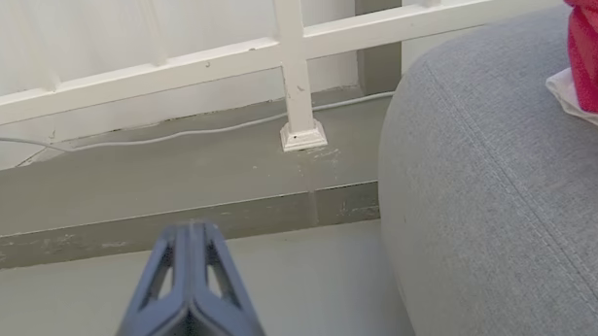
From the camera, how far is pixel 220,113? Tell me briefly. Roughly 39.4 in from the viewpoint.
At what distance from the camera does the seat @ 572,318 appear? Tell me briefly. Approximately 10.4 in.
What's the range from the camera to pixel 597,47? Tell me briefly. That's 11.9 in.
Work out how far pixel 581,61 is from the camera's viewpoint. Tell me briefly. Close to 13.2 in.
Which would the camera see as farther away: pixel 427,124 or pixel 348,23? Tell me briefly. Pixel 348,23 is deeper.
